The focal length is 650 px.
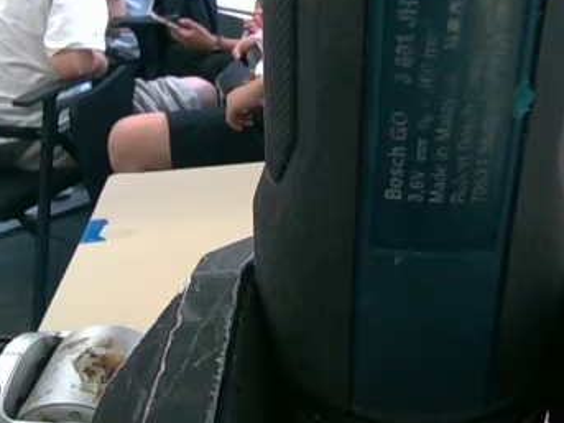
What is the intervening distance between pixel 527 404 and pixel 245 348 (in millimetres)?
33

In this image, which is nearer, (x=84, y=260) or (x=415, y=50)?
(x=415, y=50)

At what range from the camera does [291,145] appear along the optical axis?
0.210ft

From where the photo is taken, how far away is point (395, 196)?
6.0 centimetres

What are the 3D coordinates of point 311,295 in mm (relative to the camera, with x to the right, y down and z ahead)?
(3, 9, 68)

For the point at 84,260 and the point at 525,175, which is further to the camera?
the point at 84,260

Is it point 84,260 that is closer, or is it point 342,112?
point 342,112

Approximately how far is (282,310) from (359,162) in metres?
0.020

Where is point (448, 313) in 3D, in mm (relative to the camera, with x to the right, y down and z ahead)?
(17, 10, 64)

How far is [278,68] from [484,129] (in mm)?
21

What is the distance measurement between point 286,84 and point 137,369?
0.103ft

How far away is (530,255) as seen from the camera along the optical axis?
63 millimetres

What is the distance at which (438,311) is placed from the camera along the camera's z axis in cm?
6.4

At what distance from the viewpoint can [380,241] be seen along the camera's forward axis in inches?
2.45

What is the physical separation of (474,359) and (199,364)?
2.8cm

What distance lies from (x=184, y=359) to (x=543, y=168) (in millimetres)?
39

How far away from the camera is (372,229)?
62 mm

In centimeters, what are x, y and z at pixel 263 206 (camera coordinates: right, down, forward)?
(-0.2, -0.1, 7.0)

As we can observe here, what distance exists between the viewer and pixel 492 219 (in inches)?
2.38

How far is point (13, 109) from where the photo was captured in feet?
5.101

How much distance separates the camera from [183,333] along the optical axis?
68mm
